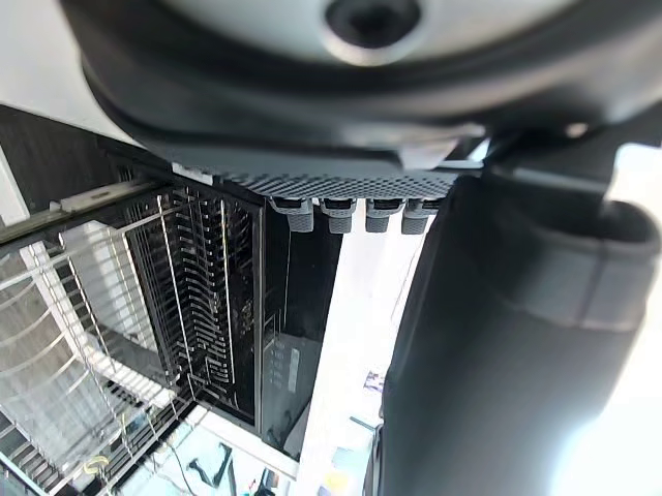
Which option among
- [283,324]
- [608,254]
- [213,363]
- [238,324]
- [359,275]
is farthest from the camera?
[213,363]

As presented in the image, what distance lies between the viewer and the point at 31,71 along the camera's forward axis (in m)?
0.36

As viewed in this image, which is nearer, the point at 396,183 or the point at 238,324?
the point at 396,183

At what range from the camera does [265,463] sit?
71.7 centimetres

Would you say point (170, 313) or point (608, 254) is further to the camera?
point (170, 313)

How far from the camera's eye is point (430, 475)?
6.0 centimetres

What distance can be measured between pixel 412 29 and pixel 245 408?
749mm

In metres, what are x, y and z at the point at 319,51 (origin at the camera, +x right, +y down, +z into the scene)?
(-0.004, -0.029, 0.043)

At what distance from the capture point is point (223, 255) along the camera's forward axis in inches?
18.00

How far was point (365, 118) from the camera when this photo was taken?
0.05 metres

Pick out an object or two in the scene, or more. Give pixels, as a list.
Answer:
- rack (115,342)

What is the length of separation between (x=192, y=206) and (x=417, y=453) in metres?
0.43

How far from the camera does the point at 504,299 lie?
1.98 inches

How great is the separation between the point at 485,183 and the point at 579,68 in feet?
0.06

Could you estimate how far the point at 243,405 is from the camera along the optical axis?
66.0 centimetres

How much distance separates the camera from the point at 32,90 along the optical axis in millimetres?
372

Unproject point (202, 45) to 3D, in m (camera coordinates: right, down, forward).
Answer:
(-0.020, -0.030, 0.043)
